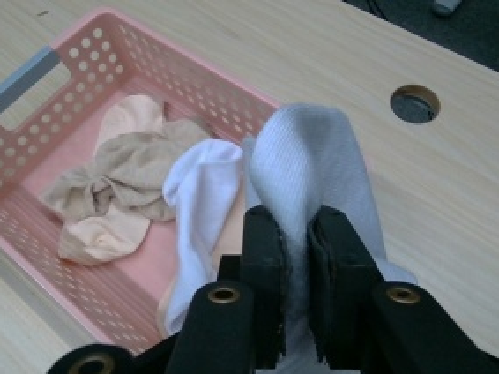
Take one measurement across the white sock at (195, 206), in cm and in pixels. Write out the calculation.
Real span ≈ 15.8 cm
Endpoints: (164, 320), (214, 140)
Apparent span = √((214 - 164)² + (320 - 140)²) = 187 px
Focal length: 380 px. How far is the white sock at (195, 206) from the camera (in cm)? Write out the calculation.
Distance from the camera = focal length · real span / apparent span = 380 · 15.8 / 187 = 32.1 cm
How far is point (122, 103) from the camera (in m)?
0.398
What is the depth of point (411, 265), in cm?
32.9
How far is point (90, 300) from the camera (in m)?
0.284
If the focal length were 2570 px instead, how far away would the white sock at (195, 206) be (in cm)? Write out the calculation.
Distance from the camera = focal length · real span / apparent span = 2570 · 15.8 / 187 = 217.1 cm
